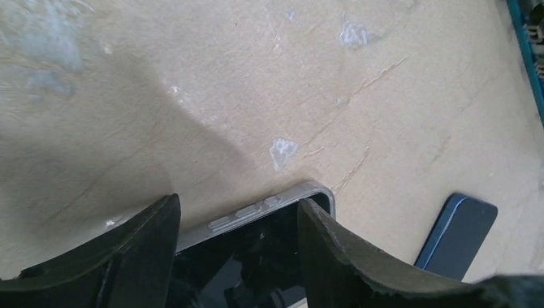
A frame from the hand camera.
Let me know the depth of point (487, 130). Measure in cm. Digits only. 27.8
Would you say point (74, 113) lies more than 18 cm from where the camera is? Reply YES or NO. NO
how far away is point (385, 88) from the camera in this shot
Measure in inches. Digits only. 8.0
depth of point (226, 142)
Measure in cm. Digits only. 16.0
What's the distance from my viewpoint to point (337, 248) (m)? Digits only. 0.091
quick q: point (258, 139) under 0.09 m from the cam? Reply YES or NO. NO
